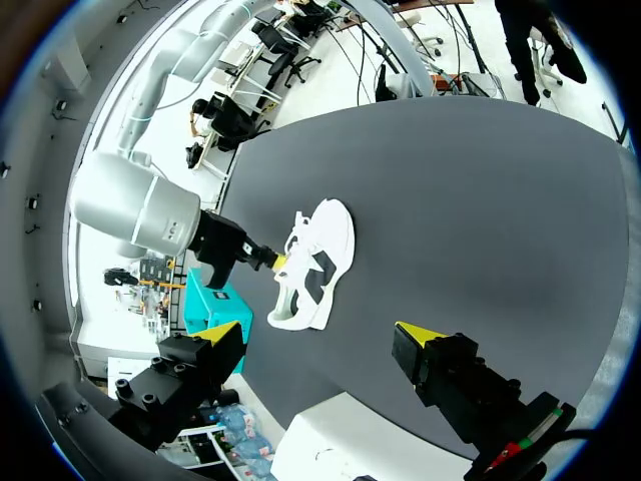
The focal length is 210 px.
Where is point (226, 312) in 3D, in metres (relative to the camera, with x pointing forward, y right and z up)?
(0.599, -0.289, -0.209)

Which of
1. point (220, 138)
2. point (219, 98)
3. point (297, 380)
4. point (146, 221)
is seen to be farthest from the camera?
point (220, 138)

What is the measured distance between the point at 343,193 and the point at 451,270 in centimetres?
29.1

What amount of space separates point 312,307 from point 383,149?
369 mm

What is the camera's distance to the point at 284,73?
2.881 metres

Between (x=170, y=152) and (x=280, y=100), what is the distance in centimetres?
182.1

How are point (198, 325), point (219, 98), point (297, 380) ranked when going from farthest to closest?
1. point (219, 98)
2. point (198, 325)
3. point (297, 380)

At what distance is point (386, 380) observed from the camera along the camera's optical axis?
0.326 meters

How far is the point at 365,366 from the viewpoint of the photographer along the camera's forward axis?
36.3 centimetres

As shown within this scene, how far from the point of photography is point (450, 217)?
11.98 inches

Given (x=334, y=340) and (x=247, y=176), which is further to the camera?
(x=247, y=176)

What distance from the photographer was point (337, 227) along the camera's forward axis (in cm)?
44.8

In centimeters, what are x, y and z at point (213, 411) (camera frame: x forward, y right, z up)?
(189.8, -139.0, -219.6)

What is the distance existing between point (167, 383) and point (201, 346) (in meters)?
0.023

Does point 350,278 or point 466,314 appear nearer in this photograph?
point 466,314

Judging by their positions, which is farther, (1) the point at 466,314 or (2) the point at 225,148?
(2) the point at 225,148

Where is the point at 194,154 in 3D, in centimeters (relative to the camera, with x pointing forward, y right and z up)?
(226.9, -164.0, 120.3)

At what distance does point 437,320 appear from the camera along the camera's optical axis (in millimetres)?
292

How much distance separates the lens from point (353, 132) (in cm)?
48.6

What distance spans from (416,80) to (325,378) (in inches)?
45.56

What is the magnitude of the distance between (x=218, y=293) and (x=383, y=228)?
24.16 inches

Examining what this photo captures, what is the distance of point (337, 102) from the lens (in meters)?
1.750

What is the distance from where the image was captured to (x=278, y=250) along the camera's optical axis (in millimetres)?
614
